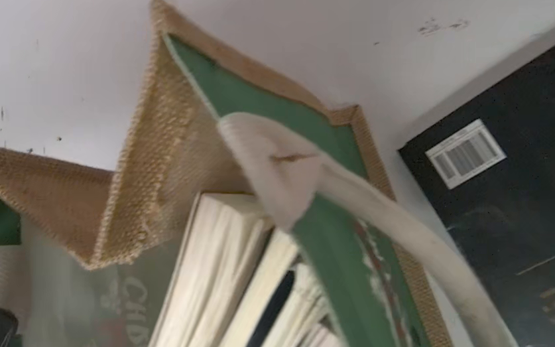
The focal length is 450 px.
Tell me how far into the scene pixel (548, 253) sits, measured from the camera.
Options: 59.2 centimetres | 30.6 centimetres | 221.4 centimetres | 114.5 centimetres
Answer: 30.6 centimetres
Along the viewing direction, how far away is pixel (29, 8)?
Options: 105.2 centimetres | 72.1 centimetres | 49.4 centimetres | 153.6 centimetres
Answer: 49.4 centimetres
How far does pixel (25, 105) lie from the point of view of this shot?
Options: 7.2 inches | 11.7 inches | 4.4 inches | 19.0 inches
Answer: 19.0 inches
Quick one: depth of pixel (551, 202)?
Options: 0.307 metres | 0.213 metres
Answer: 0.307 metres
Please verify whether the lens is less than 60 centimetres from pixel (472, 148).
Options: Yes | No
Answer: Yes
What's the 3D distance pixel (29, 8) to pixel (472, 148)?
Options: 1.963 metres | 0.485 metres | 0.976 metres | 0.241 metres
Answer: 0.485 metres
